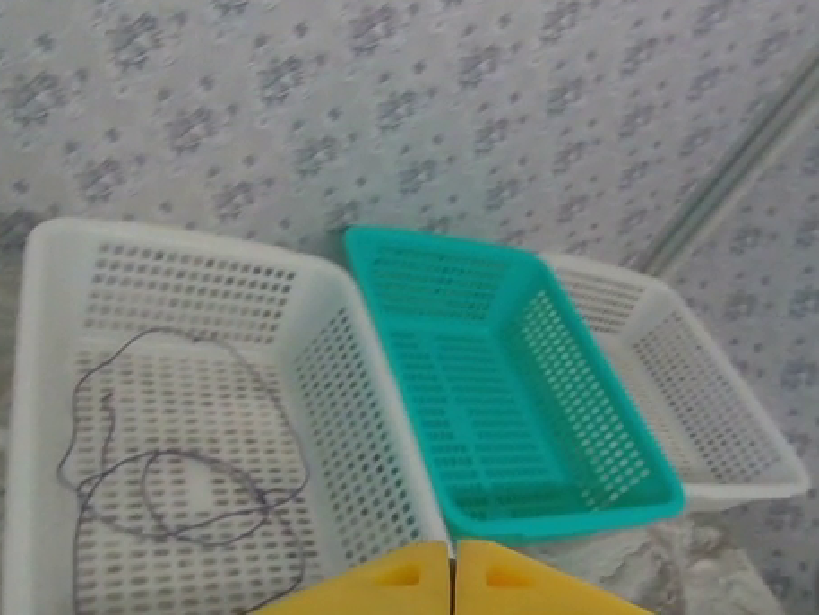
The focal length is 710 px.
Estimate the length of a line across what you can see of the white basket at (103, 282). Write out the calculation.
Physical size ≈ 26.4 cm
Edges: (11, 451), (426, 475)
Apparent size = √((426 - 11)² + (475 - 451)²) = 416 px
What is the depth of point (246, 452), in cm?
57.7
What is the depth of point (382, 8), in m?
0.576
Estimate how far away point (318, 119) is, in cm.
63.0
